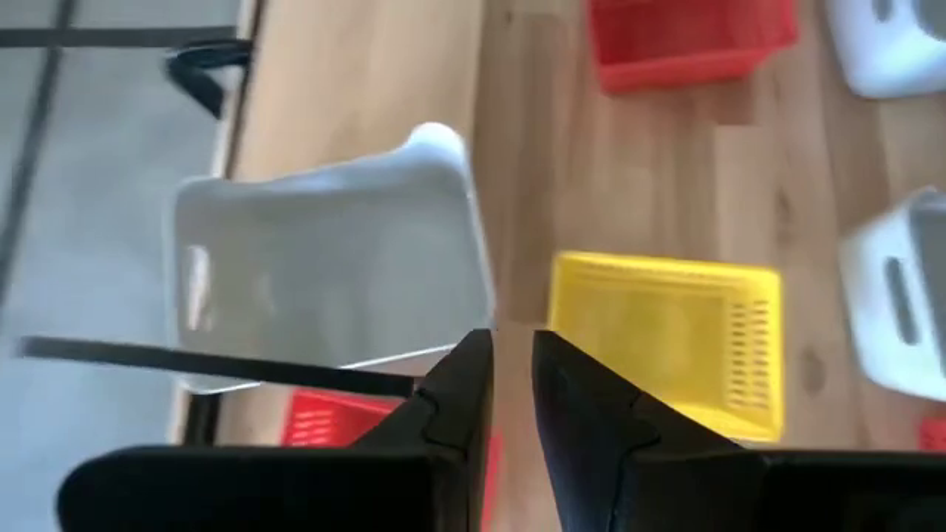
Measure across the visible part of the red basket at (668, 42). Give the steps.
Real size ≈ 15.2 cm
Edges: (594, 46), (785, 46)
Size in pixels = 785 - 594 = 191 px
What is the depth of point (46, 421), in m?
1.31
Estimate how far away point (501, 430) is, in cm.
37.5
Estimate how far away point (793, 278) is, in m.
0.37
